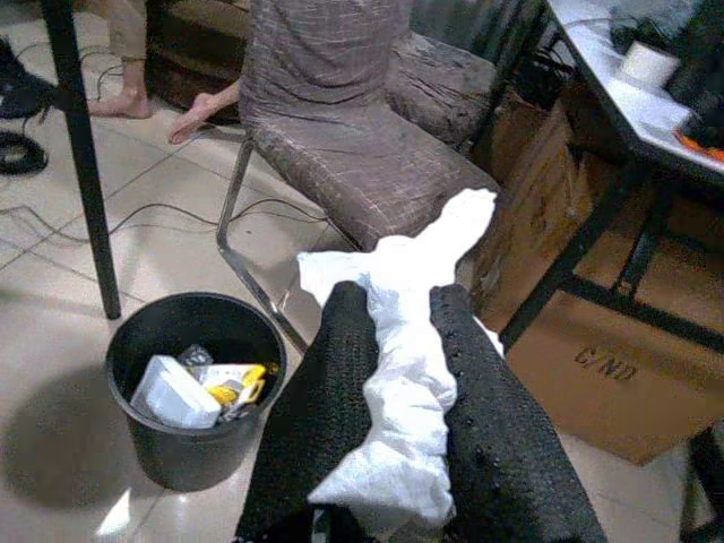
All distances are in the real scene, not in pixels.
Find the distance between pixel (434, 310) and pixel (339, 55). 98.4 centimetres
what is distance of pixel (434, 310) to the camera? 7.5 centimetres
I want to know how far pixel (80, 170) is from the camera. 69.8 centimetres
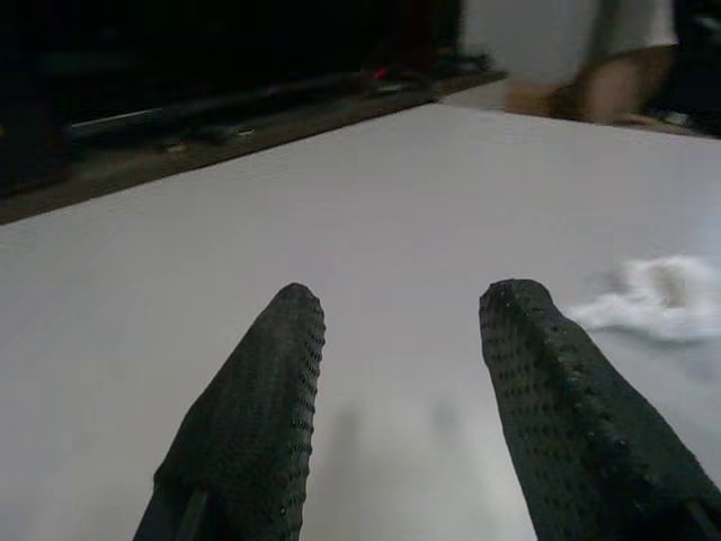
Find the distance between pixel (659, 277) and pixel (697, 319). 4.1 centimetres
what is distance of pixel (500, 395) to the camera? 9.3 centimetres
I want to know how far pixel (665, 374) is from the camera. 23.5 centimetres
